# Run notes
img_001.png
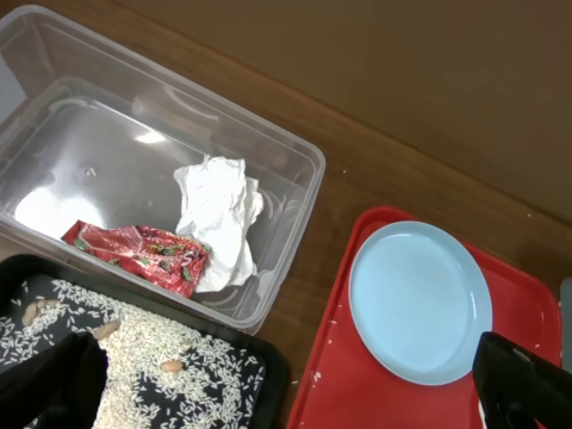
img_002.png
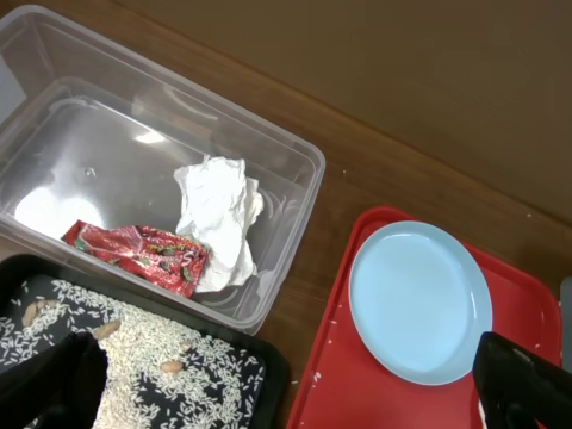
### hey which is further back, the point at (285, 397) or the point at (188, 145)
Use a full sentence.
Of the point at (285, 397) and the point at (188, 145), the more remote from the camera is the point at (188, 145).

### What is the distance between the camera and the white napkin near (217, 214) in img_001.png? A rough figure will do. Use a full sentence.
From where the picture was taken, the white napkin near (217, 214) in img_001.png is about 39 cm away.

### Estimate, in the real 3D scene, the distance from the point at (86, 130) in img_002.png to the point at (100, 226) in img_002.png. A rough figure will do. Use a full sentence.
Between the point at (86, 130) in img_002.png and the point at (100, 226) in img_002.png, the distance is 11 cm.

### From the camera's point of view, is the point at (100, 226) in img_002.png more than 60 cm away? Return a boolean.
false

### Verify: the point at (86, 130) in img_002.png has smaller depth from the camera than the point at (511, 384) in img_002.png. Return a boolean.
false

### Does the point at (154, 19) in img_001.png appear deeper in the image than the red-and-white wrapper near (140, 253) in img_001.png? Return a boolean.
true

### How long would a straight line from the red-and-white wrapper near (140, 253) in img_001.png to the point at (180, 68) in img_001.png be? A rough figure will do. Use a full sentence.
The red-and-white wrapper near (140, 253) in img_001.png and the point at (180, 68) in img_001.png are 25 cm apart.

